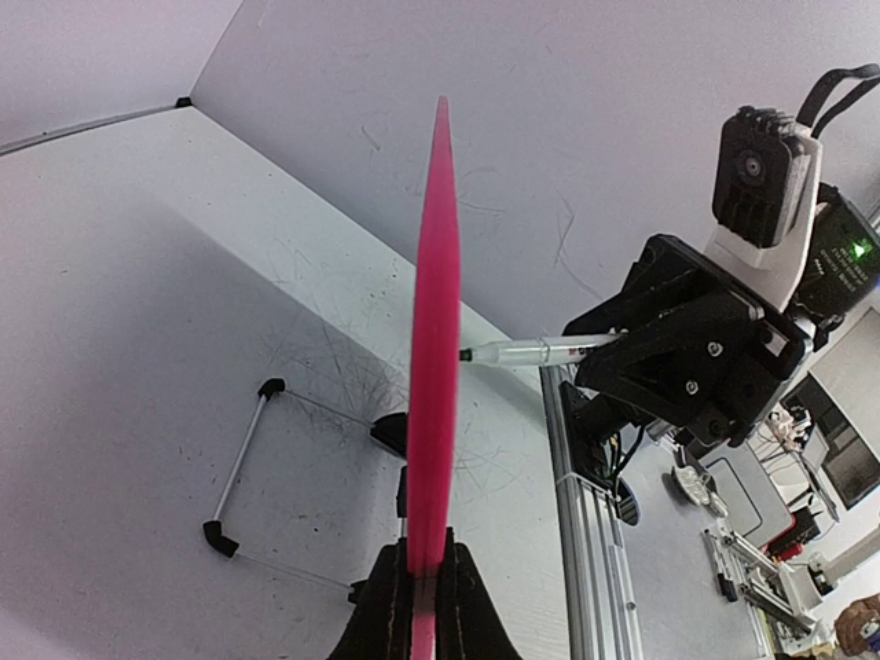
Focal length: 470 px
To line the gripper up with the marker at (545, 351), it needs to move 3.9 cm right.
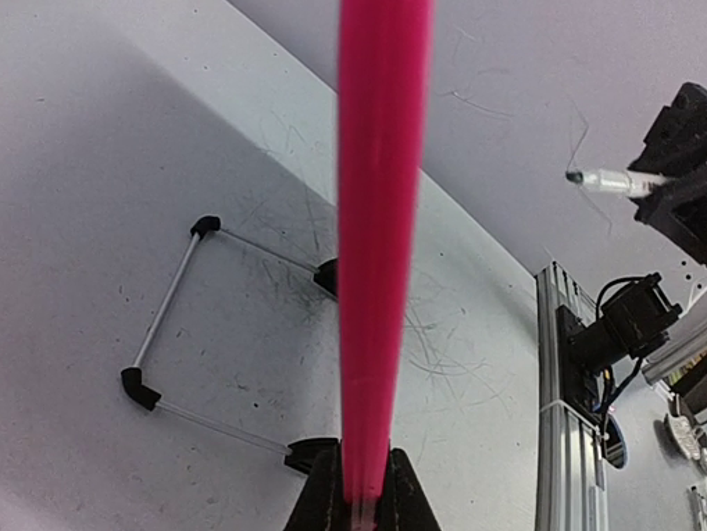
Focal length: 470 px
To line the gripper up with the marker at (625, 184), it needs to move 9.1 cm right.
